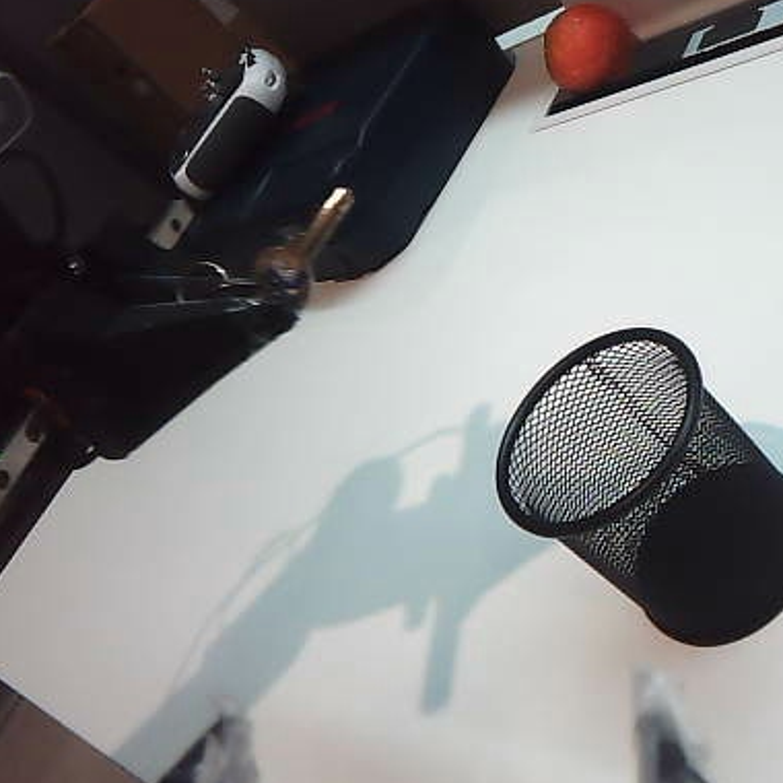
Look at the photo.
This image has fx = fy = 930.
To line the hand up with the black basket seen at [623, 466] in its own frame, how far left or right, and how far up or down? 42 millimetres right / 161 millimetres down
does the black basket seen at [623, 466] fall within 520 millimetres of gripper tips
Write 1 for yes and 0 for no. 1
